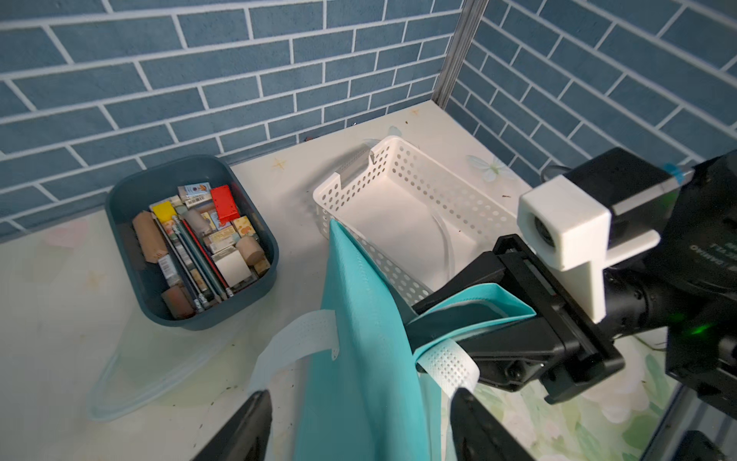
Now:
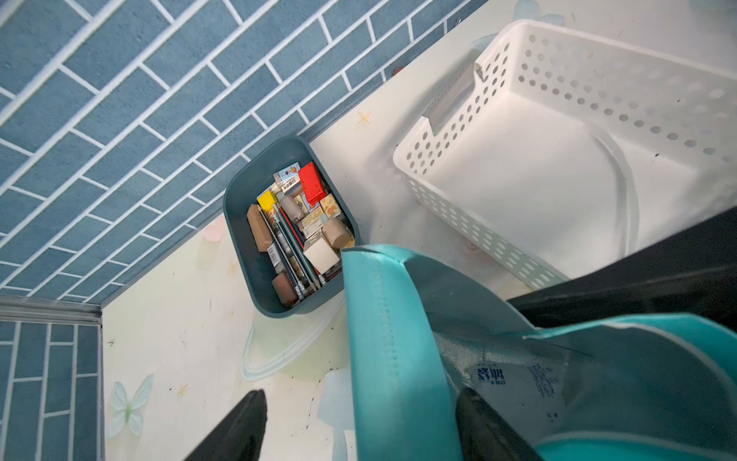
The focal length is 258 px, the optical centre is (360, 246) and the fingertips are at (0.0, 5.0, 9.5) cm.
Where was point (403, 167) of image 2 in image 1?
[321, 204]
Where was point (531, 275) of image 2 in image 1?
[414, 294]
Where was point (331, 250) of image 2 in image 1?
[245, 264]
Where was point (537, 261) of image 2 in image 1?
[419, 283]
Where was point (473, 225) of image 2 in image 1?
[378, 254]
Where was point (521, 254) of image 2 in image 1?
[409, 279]
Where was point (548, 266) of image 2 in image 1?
[424, 286]
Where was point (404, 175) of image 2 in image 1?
[318, 212]
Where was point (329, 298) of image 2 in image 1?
[234, 312]
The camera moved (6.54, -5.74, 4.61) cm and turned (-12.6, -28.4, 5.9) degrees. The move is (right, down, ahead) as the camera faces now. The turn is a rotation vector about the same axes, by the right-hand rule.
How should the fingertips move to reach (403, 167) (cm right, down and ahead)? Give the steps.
Same point in image 1: (321, 204)
Lens distortion: small
With the camera's turn undone = (321, 204) rotated by (12.6, 28.4, -5.9) degrees = (447, 136)
Shift in x = 447 - 403 = 44 px
Pixels from centre = 447 - 360 = 87 px
Depth = (focal length × move right - pixels from centre × move ahead) / shift = (258 × 6.54 - 87 × 4.61) / 44 = (1687.32 - 401.07) / 44 = 1286.25 / 44 = 29.2 cm
Right of the camera ≈ 4.9 cm
Down from the camera ≈ -8.4 cm
From the fingertips = (right, down, depth) - fingertips = (4.9, -8.4, 29.2) - (0.0, 5.0, 9.5) = (4.9, -13.4, 19.7) cm
Would the fingertips close on that exact spot? no
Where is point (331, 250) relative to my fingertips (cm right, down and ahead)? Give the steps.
Same point in image 1: (245, 264)
Lens distortion: small
With the camera's turn undone = (245, 264) rotated by (12.6, 28.4, -5.9) degrees = (379, 211)
Shift in x = 379 - 331 = 48 px
Pixels from centre = 379 - 360 = 19 px
Depth = (focal length × move right - pixels from centre × move ahead) / shift = (258 × 6.54 - 19 × 4.61) / 48 = (1687.32 - 87.59) / 48 = 1599.73 / 48 = 33.3 cm
Right of the camera = (x - centre x) × depth / focal length = (331 - 360) × 33.3 / 258 = -3.7 cm
Down from the camera = (y - centre y) × depth / focal length = (250 - 246) × 33.3 / 258 = 0.5 cm
From the fingertips = (right, down, depth) - fingertips = (-3.7, 0.5, 33.3) - (0.0, 5.0, 9.5) = (-3.7, -4.5, 23.8) cm
Would the fingertips close on that exact spot? no
